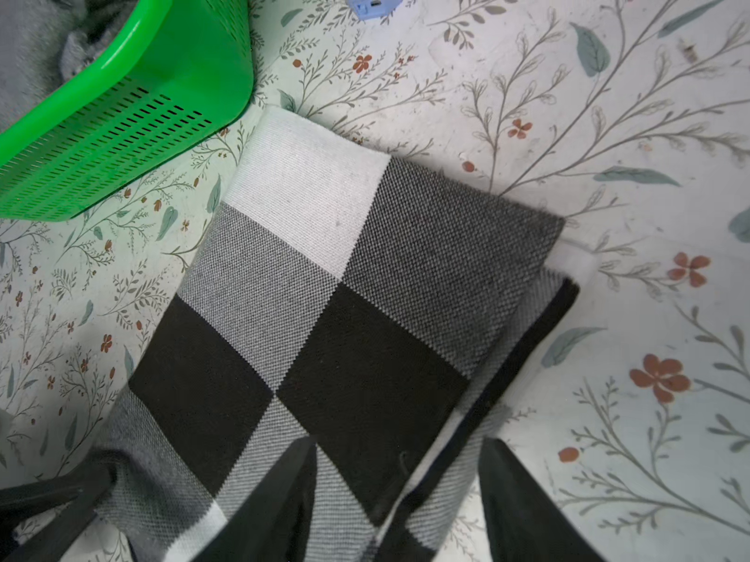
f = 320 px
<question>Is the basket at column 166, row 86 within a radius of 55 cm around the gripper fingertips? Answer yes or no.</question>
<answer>Yes.</answer>
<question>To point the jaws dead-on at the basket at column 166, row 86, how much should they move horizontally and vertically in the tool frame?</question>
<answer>16.7 cm left and 10.1 cm up.</answer>
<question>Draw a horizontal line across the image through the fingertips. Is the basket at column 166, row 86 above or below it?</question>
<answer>Above.</answer>
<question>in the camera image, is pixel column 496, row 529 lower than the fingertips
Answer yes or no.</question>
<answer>Yes.</answer>
